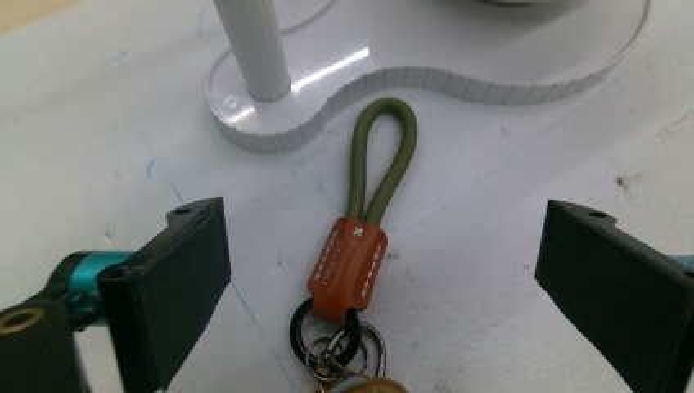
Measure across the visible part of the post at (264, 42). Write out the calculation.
Physical size ~ 1.9 cm
Opposite edges: (235, 54), (281, 36)
Size in pixels = sqrt((281 - 235)**2 + (54 - 36)**2) = 49 px
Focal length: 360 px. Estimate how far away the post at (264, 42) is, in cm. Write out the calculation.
Depth = focal length * physical size / size in pixels = 360 * 1.9 / 49 = 14.0 cm
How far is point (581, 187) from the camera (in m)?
0.16
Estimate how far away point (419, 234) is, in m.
0.15
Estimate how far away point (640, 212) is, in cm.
16.1
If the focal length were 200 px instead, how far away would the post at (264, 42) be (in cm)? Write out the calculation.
Depth = focal length * physical size / size in pixels = 200 * 1.9 / 49 = 7.8 cm
